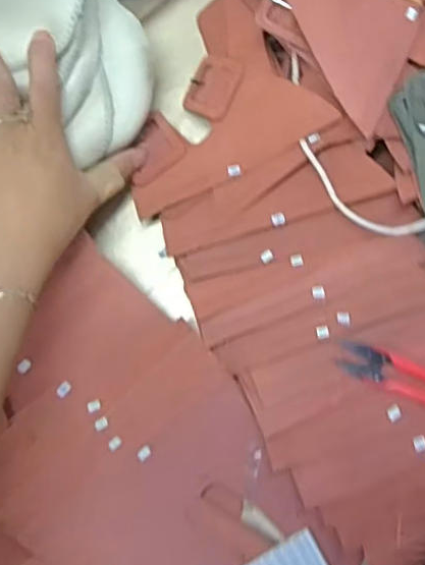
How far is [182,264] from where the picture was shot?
17.65 inches

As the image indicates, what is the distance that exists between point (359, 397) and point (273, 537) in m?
0.110

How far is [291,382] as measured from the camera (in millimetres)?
426

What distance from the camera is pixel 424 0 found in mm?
393

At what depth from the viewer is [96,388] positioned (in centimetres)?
44.6

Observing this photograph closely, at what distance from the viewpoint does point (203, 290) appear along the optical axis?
0.446 m

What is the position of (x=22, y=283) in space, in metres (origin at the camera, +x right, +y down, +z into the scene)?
(-0.104, -0.003, 0.376)

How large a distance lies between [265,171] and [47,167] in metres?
0.142

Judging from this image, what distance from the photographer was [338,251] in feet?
1.377

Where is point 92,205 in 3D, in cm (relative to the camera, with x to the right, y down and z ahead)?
(-7.9, -5.5, 43.1)

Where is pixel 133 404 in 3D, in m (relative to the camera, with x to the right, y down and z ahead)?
(-0.049, 0.075, 0.446)

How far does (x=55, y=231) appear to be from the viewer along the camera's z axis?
0.397 m

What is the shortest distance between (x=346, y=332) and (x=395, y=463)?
0.277 feet

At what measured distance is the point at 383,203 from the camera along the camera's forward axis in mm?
416

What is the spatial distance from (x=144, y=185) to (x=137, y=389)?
141 mm

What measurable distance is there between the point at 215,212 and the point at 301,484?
182 mm

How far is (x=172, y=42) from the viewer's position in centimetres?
48.6

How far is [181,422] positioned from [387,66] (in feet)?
0.899
